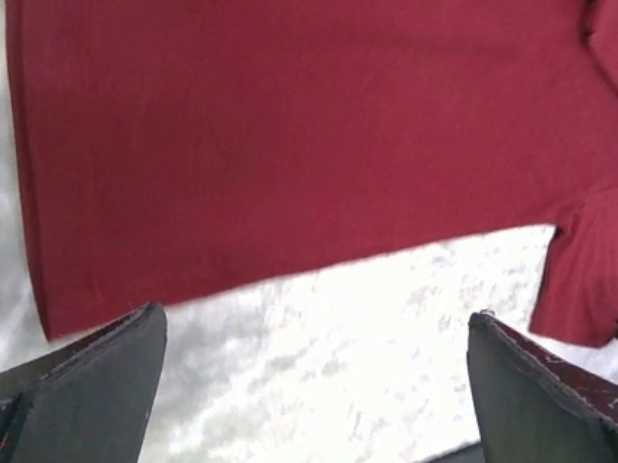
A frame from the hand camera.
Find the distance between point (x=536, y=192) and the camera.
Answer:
The depth is 15.8 in.
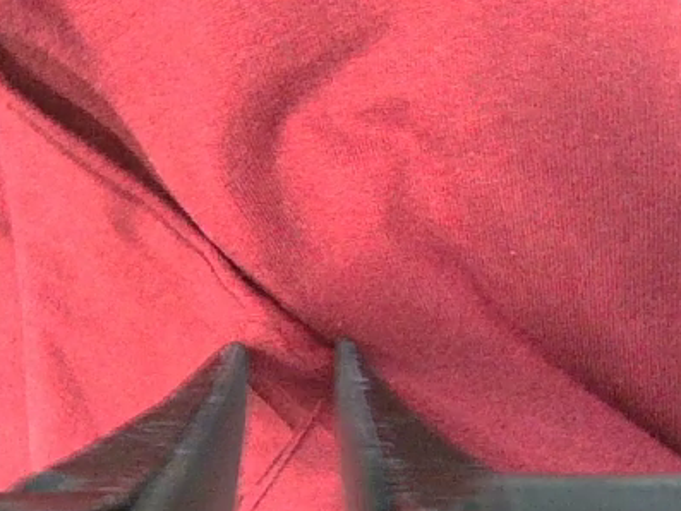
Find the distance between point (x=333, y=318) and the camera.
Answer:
The depth is 5.5 in.
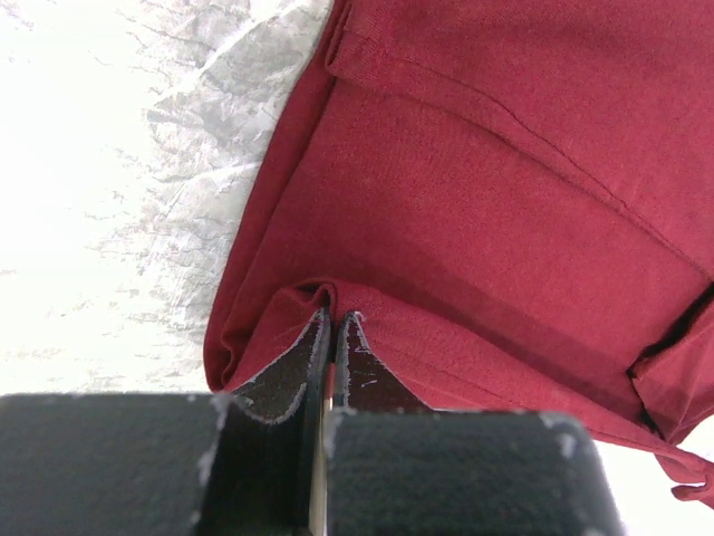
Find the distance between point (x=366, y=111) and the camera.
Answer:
The depth is 6.1 in.
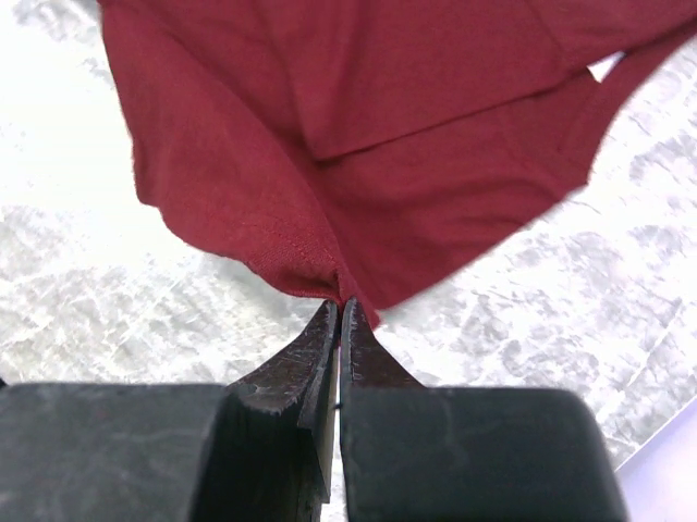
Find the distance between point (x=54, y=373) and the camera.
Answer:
The depth is 11.3 in.
